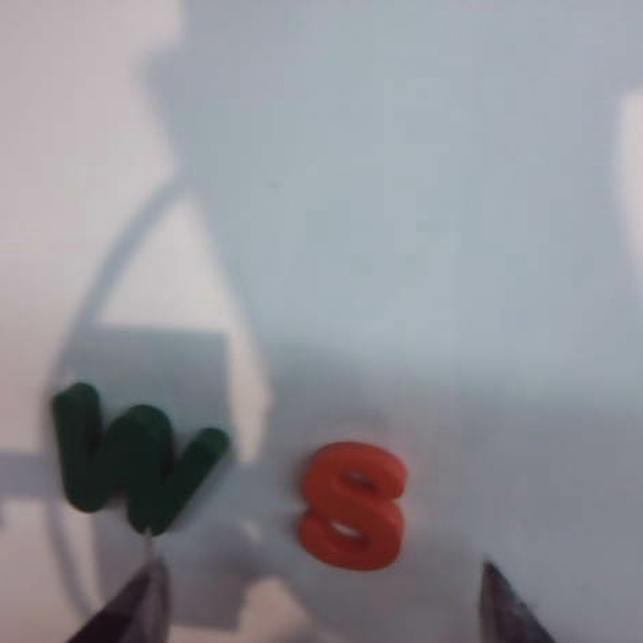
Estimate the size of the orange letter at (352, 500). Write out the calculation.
Physical size ≈ 2.5 cm
Endpoints: (347, 567), (358, 443)
Size in the image = sqrt((358 - 347)^2 + (567 - 443)^2) = 124 px
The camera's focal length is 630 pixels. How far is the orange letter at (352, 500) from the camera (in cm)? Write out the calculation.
Depth = focal length * physical size / size in the image = 630 * 2.5 / 124 = 12.7 cm
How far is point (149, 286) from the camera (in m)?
0.117
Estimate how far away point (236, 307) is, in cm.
11.6
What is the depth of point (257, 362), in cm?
11.8
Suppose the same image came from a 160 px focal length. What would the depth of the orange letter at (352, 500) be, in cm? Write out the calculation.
Depth = focal length * physical size / size in the image = 160 * 2.5 / 124 = 3.2 cm
